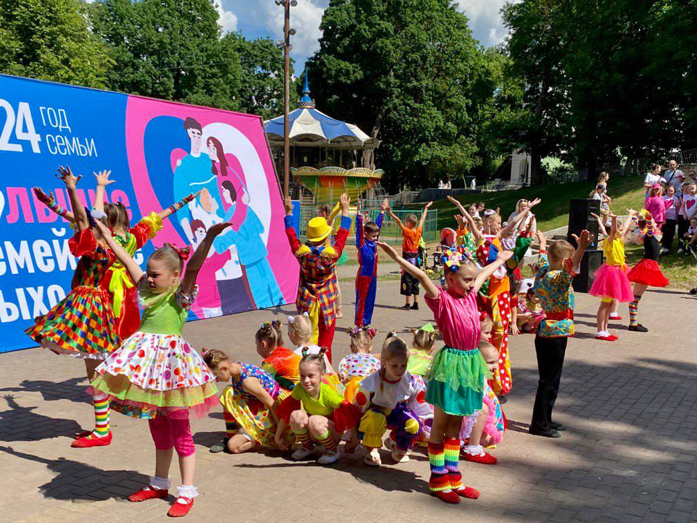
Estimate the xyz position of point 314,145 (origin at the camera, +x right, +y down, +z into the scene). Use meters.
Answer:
(-1.99, -6.72, 37.51)

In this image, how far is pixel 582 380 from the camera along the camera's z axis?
27.2 ft

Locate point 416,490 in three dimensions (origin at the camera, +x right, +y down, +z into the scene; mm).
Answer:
(511, 1722, 4901)

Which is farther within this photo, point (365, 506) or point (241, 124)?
point (241, 124)

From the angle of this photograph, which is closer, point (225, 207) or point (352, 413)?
point (352, 413)

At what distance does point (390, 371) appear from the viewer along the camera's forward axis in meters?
5.04

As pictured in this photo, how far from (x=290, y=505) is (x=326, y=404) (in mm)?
939

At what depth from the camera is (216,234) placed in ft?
13.6

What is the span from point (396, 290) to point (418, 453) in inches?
421

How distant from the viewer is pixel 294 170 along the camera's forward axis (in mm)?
37301

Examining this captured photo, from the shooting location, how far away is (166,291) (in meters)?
4.31

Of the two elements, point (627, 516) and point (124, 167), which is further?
point (124, 167)

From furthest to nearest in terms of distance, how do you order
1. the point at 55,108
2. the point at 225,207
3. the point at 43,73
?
the point at 43,73, the point at 225,207, the point at 55,108

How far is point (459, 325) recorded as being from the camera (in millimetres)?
4634

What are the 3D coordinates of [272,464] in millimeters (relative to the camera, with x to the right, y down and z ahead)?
(-629, 1683, 5350)

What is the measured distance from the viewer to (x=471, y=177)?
73.9 m

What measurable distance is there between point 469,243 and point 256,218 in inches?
162

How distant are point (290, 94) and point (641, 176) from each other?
32817 millimetres

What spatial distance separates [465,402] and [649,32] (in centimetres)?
3617

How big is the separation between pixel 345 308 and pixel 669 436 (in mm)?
8001

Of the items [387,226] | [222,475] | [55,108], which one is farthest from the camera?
[387,226]

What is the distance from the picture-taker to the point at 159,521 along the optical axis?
4.19 meters

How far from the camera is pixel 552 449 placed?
592 centimetres
